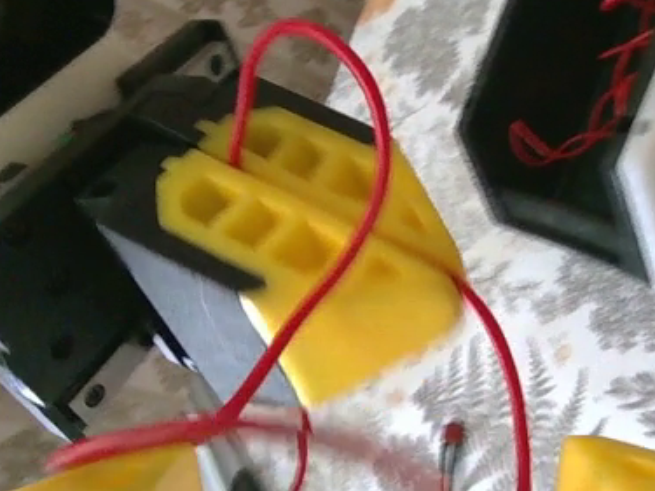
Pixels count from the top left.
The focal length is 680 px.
Operator: From where this photo was taken, how far away is the spot at (526, 222)?
a: 36 cm
b: 117 cm
c: 65 cm
Robot: a
Operator: What distance is the spot at (137, 147) from the camera at?
a: 15 cm
b: 4 cm
c: 31 cm
d: 8 cm
Robot: a
Operator: If I'm looking through this camera, how far away is the spot at (289, 63)?
a: 78 cm
b: 38 cm
Robot: a
Operator: What's the distance from my viewpoint to the spot at (460, 69)?
a: 29 cm
b: 52 cm
c: 92 cm
d: 17 cm
Robot: b
Operator: In this picture, how far from the camera is the spot at (315, 387)?
a: 13 cm
b: 29 cm
Robot: a
Operator: is the spot at (540, 35) behind the spot at (290, 175) depth-wise
a: No
b: Yes
Robot: b
Operator: Find the distance between the spot at (290, 175) and the spot at (315, 387).
a: 2 cm
b: 4 cm
Robot: b
